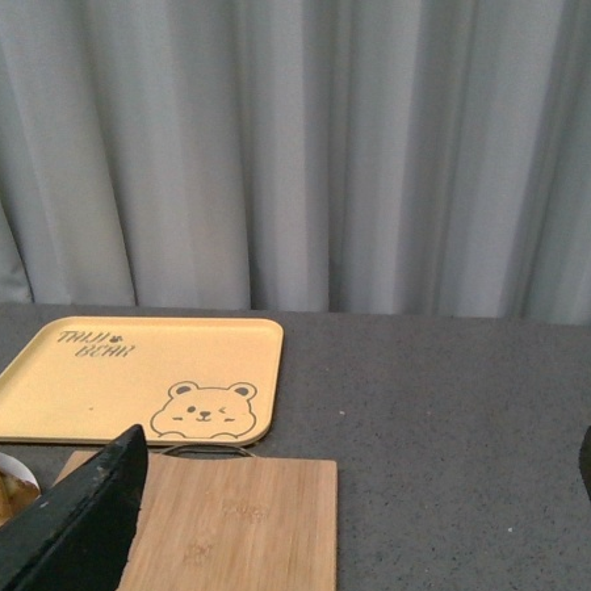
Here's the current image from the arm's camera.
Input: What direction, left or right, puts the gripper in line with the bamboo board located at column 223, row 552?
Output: Left.
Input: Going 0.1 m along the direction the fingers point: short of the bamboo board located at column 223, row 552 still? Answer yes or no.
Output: Yes.
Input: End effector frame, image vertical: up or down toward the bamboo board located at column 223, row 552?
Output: Down.
